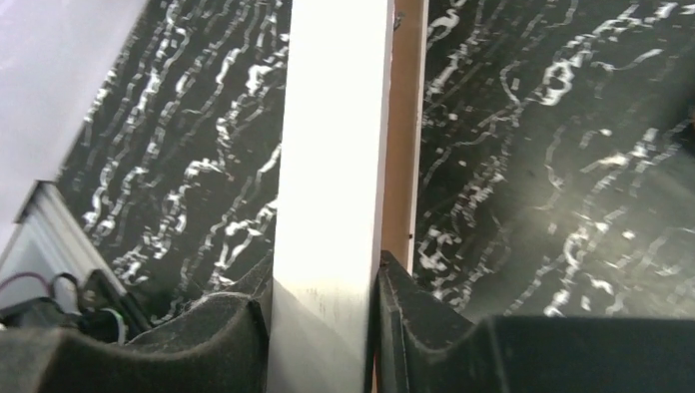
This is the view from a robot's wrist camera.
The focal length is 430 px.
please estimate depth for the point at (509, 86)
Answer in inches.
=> roughly 16.3 in
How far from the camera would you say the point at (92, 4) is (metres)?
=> roughly 0.618 m
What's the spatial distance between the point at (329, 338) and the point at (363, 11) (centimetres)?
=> roughly 8.1 cm
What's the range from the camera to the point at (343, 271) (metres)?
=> roughly 0.106 m
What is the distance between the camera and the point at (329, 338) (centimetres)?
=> roughly 10.6 cm
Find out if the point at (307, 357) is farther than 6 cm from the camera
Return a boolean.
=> true
